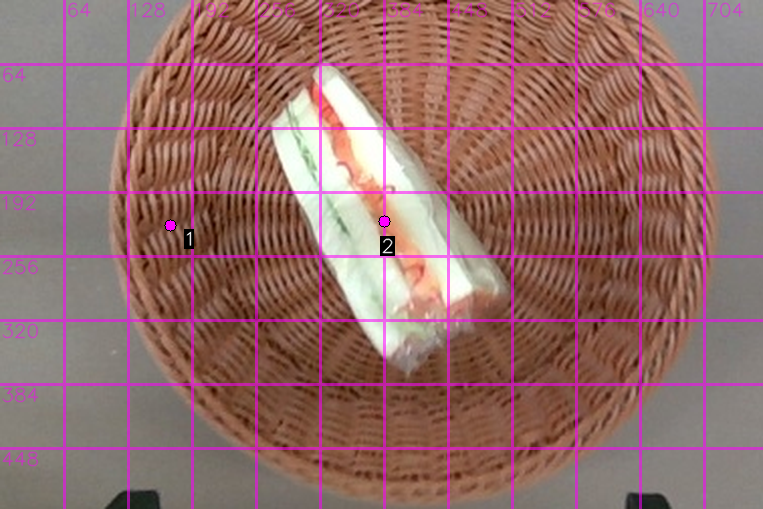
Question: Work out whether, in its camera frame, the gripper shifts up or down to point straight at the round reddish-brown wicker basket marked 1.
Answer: up

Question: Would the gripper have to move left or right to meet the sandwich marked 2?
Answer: left

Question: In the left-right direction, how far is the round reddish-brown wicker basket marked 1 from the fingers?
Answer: 5.2 in to the left

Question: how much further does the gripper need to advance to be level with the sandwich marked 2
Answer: approx. 6.9 in

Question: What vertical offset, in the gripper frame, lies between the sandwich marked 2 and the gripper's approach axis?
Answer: 1.5 in up

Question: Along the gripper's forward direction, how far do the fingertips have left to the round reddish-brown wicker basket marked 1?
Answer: approx. 9.5 in

